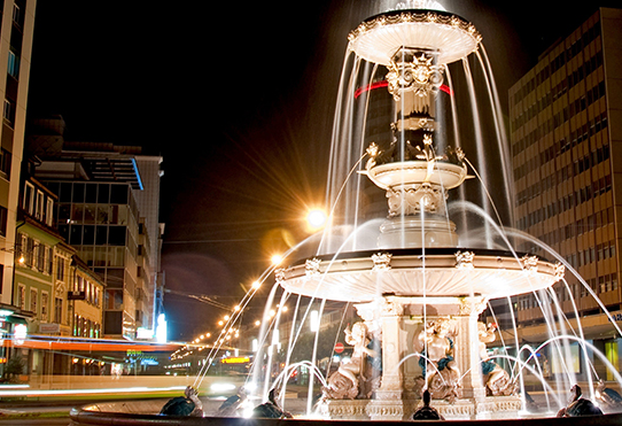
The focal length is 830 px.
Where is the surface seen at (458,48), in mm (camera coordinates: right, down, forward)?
(2955, -3293, 16285)

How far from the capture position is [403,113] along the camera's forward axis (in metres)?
16.4

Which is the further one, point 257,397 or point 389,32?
point 257,397

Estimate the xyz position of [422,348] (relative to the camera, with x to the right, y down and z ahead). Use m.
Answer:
(1.99, 2.39, 14.69)

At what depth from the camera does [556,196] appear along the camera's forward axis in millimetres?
75431

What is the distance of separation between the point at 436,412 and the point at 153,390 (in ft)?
81.0

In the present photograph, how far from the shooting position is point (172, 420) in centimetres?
1121

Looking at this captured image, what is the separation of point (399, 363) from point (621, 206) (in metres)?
53.5

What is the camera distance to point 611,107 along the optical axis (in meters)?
63.5

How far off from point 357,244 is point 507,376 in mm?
5401

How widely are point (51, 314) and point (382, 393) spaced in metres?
44.8

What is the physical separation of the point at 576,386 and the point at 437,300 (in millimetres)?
3694

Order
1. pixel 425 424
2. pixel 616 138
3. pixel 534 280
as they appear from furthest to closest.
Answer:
1. pixel 616 138
2. pixel 534 280
3. pixel 425 424

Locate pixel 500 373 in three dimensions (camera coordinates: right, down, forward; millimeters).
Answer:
(3362, 2844, 14571)

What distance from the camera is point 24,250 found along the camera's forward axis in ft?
161

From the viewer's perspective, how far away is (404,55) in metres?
16.5

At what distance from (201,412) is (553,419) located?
5.24m

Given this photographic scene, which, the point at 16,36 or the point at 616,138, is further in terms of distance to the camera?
the point at 616,138

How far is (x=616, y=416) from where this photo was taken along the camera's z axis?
9.98 metres

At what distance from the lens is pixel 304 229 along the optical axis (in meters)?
79.4

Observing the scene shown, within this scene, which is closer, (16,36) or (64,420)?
(64,420)

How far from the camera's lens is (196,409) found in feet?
41.0

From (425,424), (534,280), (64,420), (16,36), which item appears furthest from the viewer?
(16,36)
